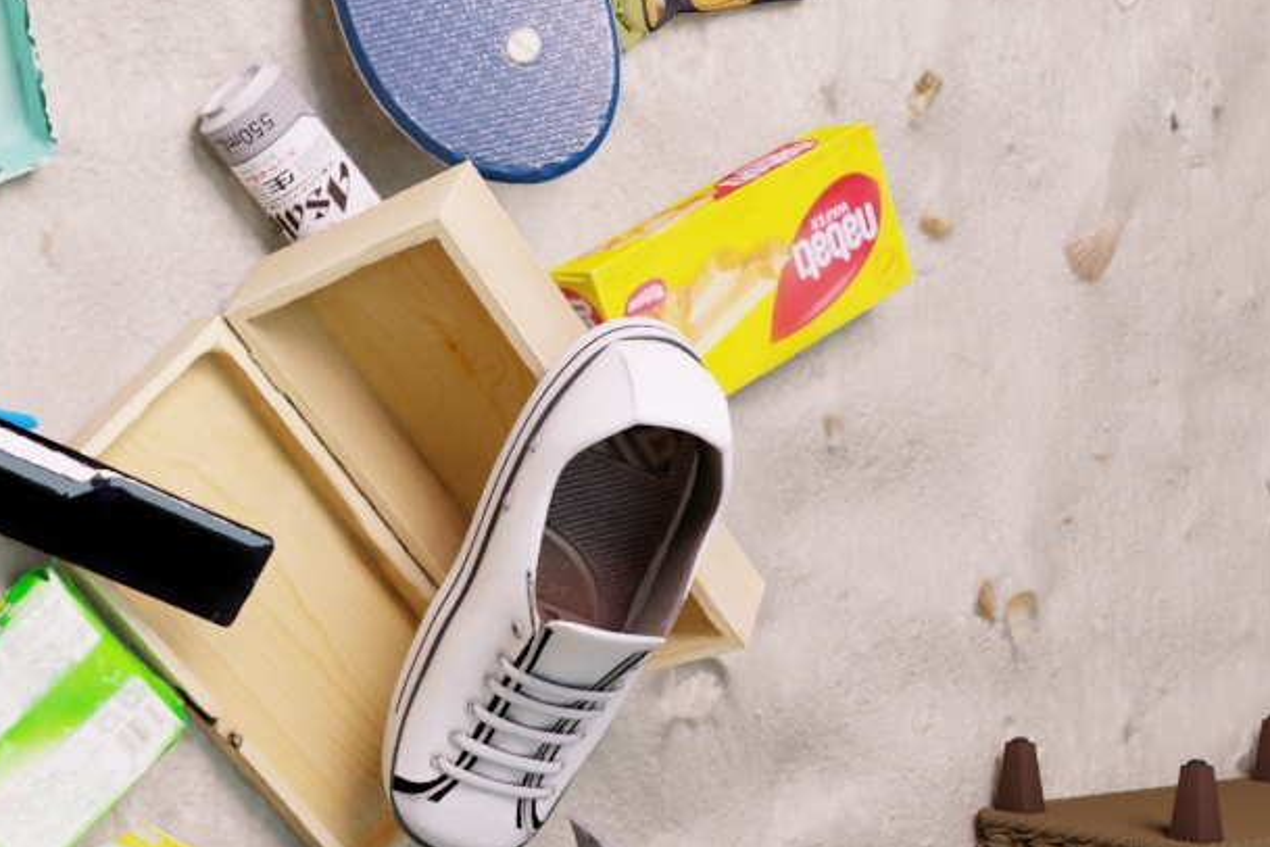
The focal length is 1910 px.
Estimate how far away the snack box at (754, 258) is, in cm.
97.3
